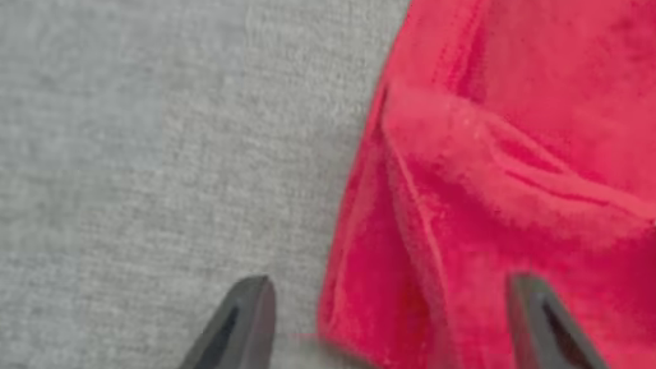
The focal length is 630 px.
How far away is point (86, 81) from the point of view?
5.50 inches

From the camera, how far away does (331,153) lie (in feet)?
0.459

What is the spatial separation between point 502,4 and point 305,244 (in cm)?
8.4

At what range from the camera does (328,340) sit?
120mm

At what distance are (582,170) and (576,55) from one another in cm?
3.0

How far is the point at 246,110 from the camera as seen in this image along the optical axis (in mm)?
142

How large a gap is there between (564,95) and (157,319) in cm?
10.7

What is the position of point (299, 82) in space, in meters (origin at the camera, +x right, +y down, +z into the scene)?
(-0.006, -0.023, 0.148)

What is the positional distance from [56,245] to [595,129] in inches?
4.86

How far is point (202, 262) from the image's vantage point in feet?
0.407

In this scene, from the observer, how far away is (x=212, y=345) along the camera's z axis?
3.51 inches

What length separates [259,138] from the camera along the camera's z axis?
0.139 metres

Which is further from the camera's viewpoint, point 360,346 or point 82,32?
point 82,32

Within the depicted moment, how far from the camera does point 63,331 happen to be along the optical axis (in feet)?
0.376

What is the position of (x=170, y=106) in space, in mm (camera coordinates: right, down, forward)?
(-33, -16, 140)

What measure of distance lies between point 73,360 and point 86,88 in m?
0.057

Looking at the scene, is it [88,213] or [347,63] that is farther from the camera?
[347,63]

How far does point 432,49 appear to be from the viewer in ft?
0.505

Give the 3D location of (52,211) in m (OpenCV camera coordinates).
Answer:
(-0.051, 0.005, 0.125)
